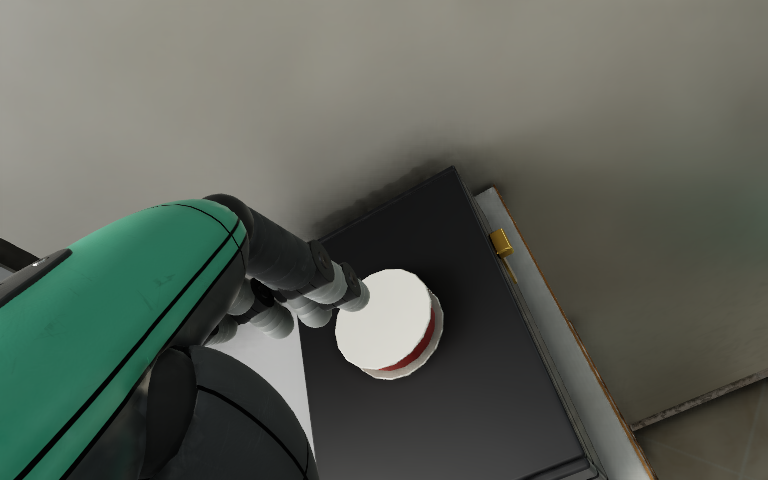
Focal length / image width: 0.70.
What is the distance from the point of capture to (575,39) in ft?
1.341

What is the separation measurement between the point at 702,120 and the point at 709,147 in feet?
0.142

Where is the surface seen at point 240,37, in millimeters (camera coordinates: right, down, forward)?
(-92, -130, 351)

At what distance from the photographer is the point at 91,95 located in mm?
357

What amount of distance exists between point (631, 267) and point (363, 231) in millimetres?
390

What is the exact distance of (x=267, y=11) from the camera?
13.50 inches

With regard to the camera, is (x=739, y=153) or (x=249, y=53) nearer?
(x=249, y=53)

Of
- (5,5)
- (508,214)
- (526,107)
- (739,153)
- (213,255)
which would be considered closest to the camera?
(213,255)

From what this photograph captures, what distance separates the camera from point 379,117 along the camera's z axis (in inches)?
16.56

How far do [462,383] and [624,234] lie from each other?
0.366m

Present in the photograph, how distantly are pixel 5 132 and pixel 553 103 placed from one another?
40.2 centimetres

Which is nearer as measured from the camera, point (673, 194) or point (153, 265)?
point (153, 265)

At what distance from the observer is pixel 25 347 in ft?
0.251

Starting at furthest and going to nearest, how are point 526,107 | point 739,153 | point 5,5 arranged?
point 739,153 → point 526,107 → point 5,5

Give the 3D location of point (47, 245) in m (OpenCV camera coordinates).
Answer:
(-0.270, 0.004, 0.439)

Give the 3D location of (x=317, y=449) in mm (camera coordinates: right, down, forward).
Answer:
(-43, 137, 357)

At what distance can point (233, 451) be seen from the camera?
93 millimetres

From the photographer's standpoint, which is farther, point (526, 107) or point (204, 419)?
point (526, 107)

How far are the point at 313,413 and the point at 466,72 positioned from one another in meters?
0.270

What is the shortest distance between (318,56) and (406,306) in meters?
0.179

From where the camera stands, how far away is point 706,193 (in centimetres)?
58.8

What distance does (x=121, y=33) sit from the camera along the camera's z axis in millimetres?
333

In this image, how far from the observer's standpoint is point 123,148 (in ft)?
1.282
